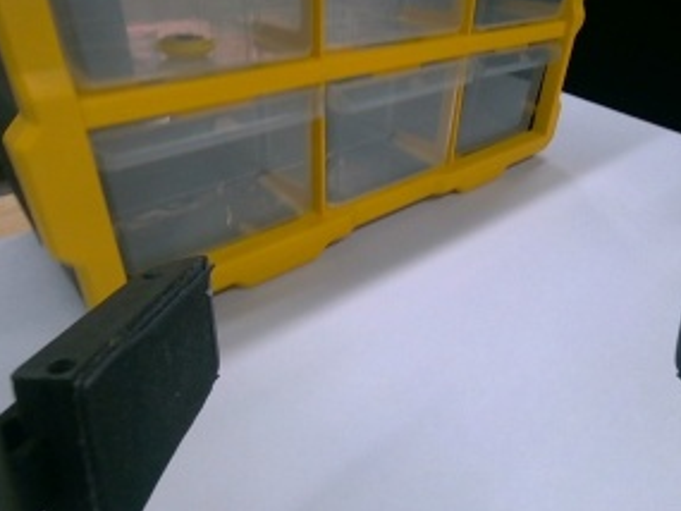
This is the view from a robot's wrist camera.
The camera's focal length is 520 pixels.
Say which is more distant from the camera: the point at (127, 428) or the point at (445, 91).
point at (445, 91)
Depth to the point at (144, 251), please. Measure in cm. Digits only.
26.9
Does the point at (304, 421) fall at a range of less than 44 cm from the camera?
yep
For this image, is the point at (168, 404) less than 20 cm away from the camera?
yep
